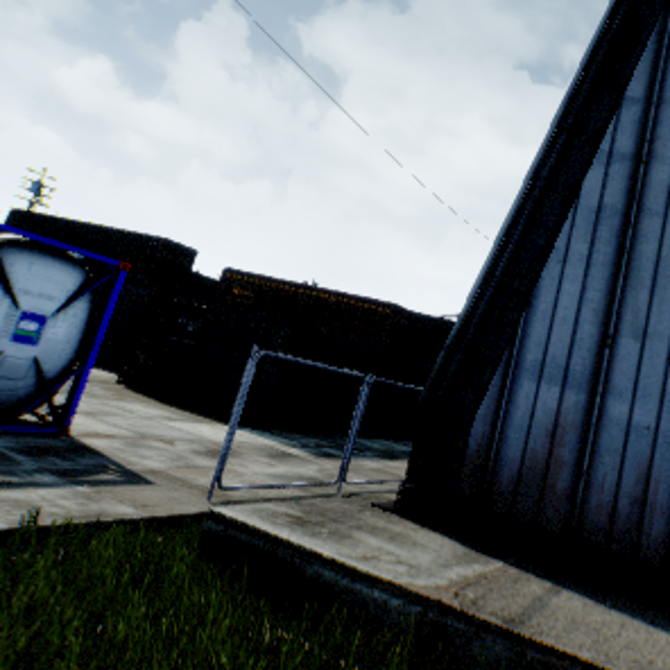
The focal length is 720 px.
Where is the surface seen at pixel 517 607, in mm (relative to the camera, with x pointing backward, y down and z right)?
(-7458, 2564, 1829)

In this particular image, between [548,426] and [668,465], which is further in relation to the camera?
[548,426]

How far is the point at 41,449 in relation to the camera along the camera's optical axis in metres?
12.0

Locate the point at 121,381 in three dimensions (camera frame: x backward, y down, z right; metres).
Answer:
(-23.56, 1.13, -6.18)

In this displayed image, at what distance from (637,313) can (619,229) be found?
4.10 ft

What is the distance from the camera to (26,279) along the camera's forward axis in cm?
1226

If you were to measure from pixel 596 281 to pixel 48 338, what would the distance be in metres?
8.81

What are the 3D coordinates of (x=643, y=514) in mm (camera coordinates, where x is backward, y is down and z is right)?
(-9400, 2250, 4006)

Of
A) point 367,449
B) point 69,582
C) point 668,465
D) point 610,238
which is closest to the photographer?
point 69,582

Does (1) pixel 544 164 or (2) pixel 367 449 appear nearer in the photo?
(1) pixel 544 164

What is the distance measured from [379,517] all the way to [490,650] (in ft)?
11.6

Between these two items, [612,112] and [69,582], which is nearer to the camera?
[69,582]

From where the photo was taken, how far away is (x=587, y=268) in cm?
1016

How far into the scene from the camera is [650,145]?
9899 mm

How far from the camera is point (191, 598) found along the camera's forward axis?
7.25 m

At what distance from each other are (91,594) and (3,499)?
2.83 metres

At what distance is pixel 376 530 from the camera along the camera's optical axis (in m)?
9.38

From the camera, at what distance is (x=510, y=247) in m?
10.7

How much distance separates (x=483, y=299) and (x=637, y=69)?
14.2 feet

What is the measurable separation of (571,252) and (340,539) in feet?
16.7

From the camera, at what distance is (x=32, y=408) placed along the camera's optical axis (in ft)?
43.5

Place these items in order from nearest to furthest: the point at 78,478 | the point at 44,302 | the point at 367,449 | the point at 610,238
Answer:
the point at 610,238 → the point at 78,478 → the point at 44,302 → the point at 367,449

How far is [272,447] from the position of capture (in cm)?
1840
